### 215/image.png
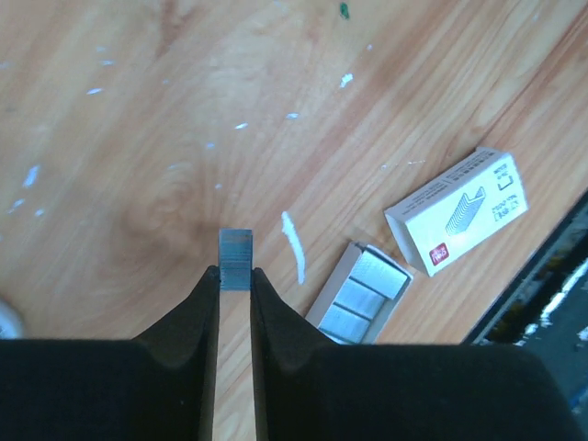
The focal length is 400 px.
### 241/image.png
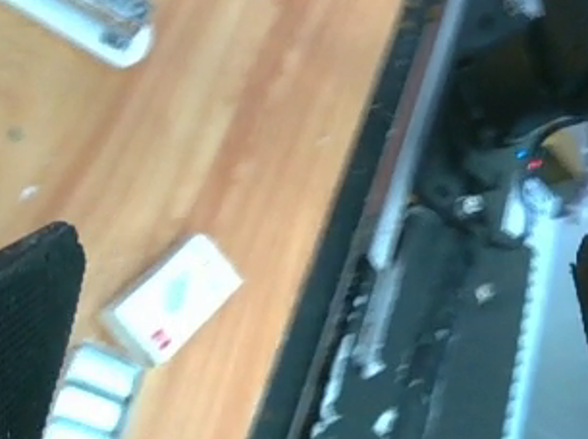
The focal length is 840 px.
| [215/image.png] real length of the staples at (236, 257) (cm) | 2.3 |
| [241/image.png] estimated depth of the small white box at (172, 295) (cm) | 35.5 |
